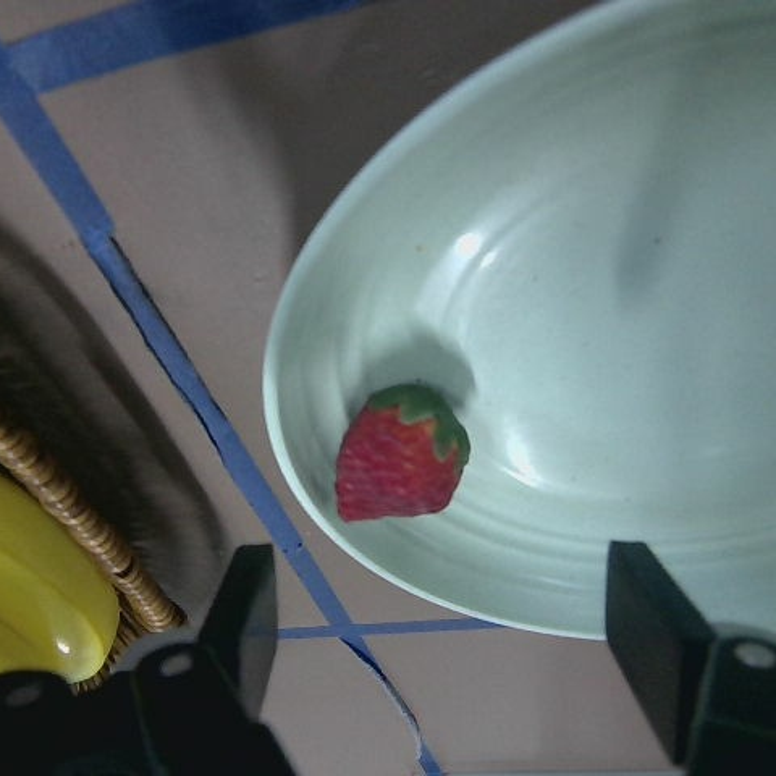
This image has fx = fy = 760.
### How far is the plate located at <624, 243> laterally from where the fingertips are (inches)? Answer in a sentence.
For the fingers to line up with the plate located at <624, 243>, the hand should shift 1.4 inches right.

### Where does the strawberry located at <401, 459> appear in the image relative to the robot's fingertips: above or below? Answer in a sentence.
In the image, the strawberry located at <401, 459> is above the robot's fingertips.

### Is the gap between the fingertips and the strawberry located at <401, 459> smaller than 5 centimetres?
Yes.

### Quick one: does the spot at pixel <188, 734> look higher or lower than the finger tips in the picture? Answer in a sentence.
In the picture, the spot at pixel <188, 734> appears lower than the finger tips.

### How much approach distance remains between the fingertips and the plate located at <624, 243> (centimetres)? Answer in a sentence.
Along the gripper's pointing direction, the plate located at <624, 243> lies ahead of the fingertips by 0.6 centimetres.

